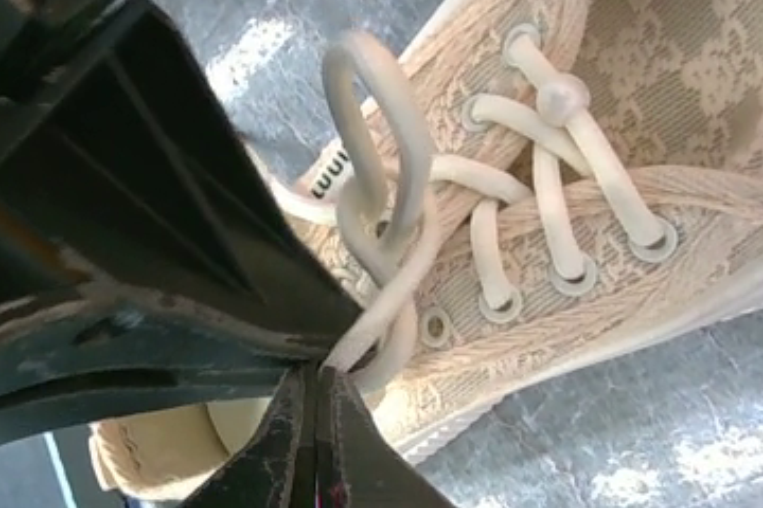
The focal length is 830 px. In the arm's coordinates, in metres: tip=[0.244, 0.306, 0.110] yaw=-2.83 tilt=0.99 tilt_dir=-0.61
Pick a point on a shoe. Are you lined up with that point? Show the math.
Shoe: pixel (719, 79)
Spot straight below the gripper: (428, 359)
Offset right in the image: about 0.046 m
Offset up in the image: about 0.055 m
Image right, in the arm's axes = (cos(yaw), sin(yaw)) = (cos(-2.83), sin(-2.83)) = (-0.952, -0.307)
Image up, in the arm's axes = (-sin(yaw), cos(yaw)) = (0.307, -0.952)
Move = offset right * image right + offset up * image up = 0.046 * (-0.952, -0.307) + 0.055 * (0.307, -0.952) = (-0.027, -0.066) m
Goal = tip + move = (0.244, 0.306) + (-0.027, -0.066) = (0.217, 0.240) m
Distance to move = sqrt((-0.027)^2 + (-0.066)^2) = 0.071 m
Lined up (within 0.02 m)? 0.071 >= 0.02, so no
